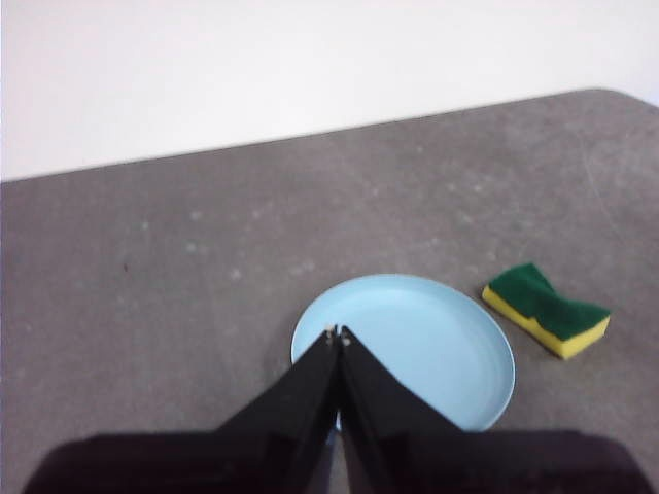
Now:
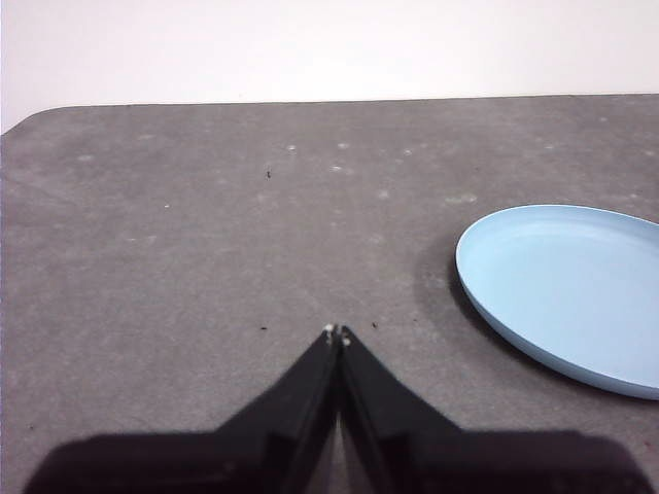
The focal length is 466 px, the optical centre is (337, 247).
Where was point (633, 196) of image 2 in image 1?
[434, 240]
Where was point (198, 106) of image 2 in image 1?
[40, 180]
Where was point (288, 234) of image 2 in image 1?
[152, 340]
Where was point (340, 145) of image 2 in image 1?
[192, 215]
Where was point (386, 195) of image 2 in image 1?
[238, 274]
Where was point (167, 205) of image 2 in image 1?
[29, 327]
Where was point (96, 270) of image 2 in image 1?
out of view
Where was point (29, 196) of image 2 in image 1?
out of view
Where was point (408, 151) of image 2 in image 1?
[256, 214]
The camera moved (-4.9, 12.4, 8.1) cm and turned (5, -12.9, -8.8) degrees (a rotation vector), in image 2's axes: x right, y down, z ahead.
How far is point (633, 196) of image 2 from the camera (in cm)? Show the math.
Match in image 1: (434, 240)
Lens distortion: small
Without the rotation = (434, 240) rotated by (-5, 12.9, 8.8) degrees = (548, 306)
Disparity in y = 306 − 196 = 110 px
Pixels from centre = 306 − 247 = 59 px
Depth = (focal length × move down − pixels from centre × move ahead) ÷ disparity = (466 × 12.4 − 59 × 8.1) ÷ 110 = (5778.4 − 477.9) ÷ 110 = 5300.5 ÷ 110 = 48.2 cm
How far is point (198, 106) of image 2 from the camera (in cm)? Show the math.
Match in image 1: (40, 180)
Lens distortion: small
Without the rotation = (40, 180) rotated by (-5, 12.9, 8.8) degrees = (182, 194)
Disparity in y = 194 − 106 = 88 px
Pixels from centre = 194 − 247 = -53 px
Depth = (focal length × move down − pixels from centre × move ahead) ÷ disparity = (466 × 12.4 − (-53) × 8.1) ÷ 88 = (5778.4 − (-429.3)) ÷ 88 = 6207.7 ÷ 88 = 70.5 cm
